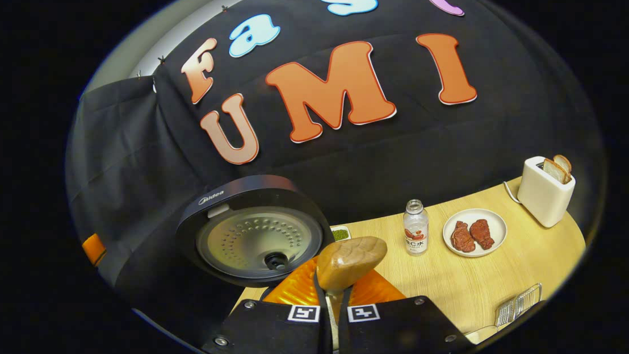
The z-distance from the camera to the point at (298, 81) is 51 centimetres.
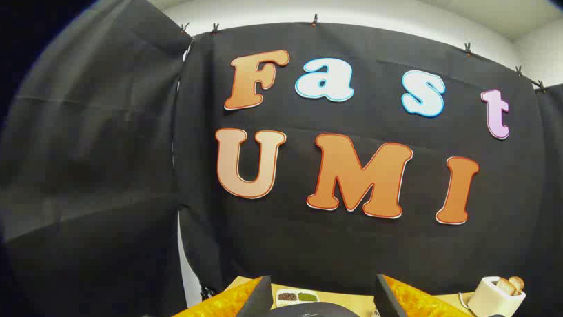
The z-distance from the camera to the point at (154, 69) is 83 centimetres.
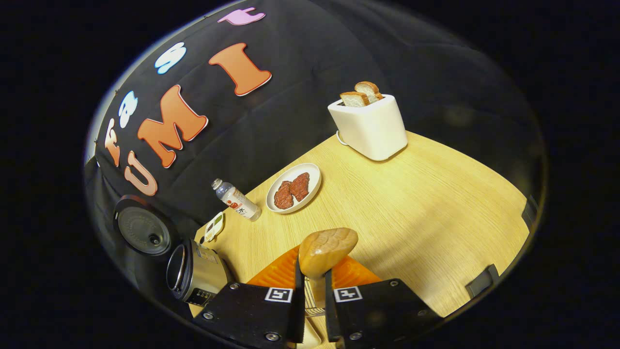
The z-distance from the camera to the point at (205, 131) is 51 centimetres.
